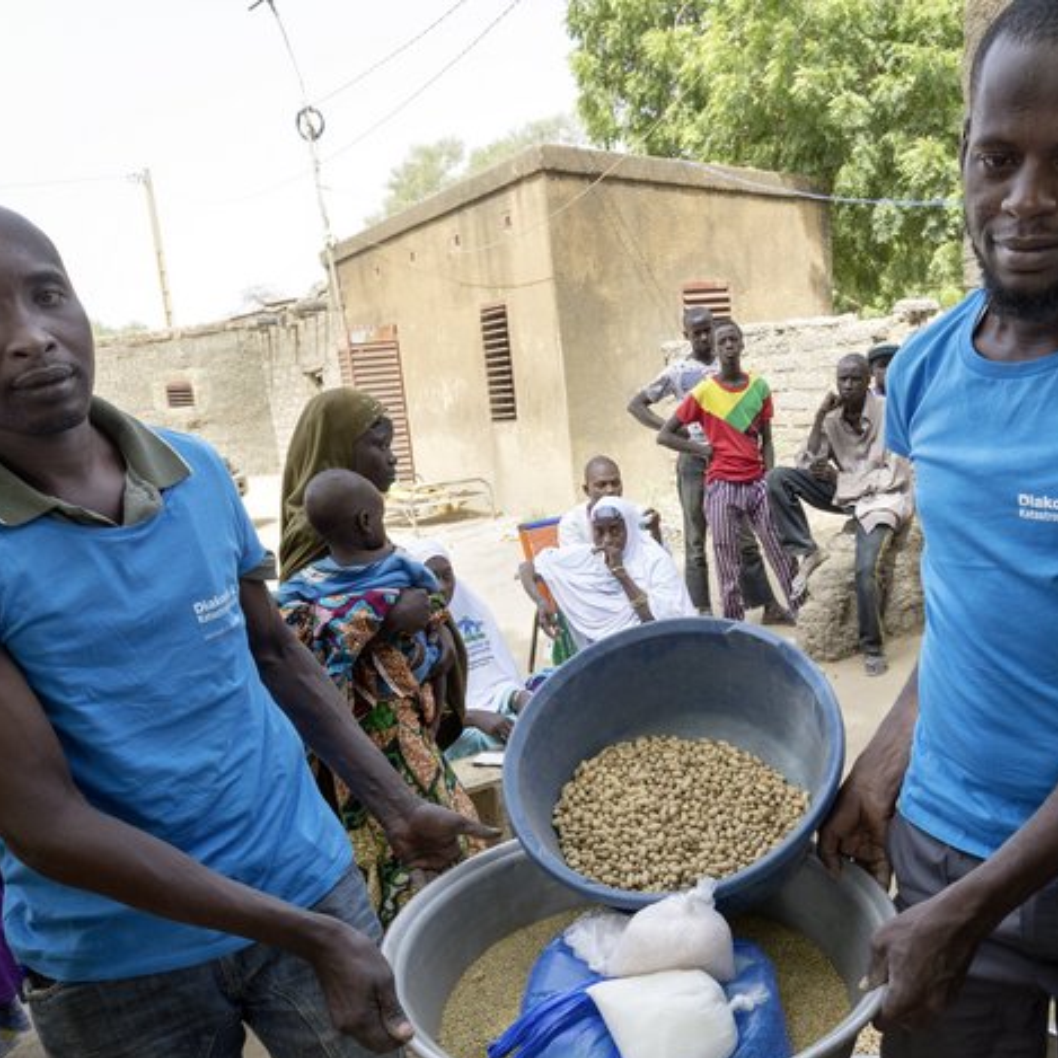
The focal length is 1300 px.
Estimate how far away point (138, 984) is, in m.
1.428
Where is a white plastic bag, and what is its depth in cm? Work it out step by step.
Position in the image: (666, 1029)
Endpoints: (589, 995), (732, 1054)
Size in the image = √((732 - 589)² + (1054 - 995)²) = 155 px
Real size ≈ 14.9 cm
Depth = focal length · real size / size in the image = 1300 · 14.9 / 155 = 125.0 cm
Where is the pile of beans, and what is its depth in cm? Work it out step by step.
Position in the image: (673, 813)
Endpoints: (556, 824), (806, 799)
Size in the image = √((806 - 556)² + (824 - 799)²) = 251 px
Real size ≈ 30.5 cm
Depth = focal length · real size / size in the image = 1300 · 30.5 / 251 = 158.0 cm
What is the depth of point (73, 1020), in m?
1.419
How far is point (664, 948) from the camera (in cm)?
132.2
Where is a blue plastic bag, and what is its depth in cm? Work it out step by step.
Position in the image: (589, 1047)
Endpoints: (495, 1041), (786, 1020)
Size in the image = √((786 - 495)² + (1041 - 1020)²) = 292 px
Real size ≈ 29.8 cm
Depth = focal length · real size / size in the image = 1300 · 29.8 / 292 = 132.7 cm
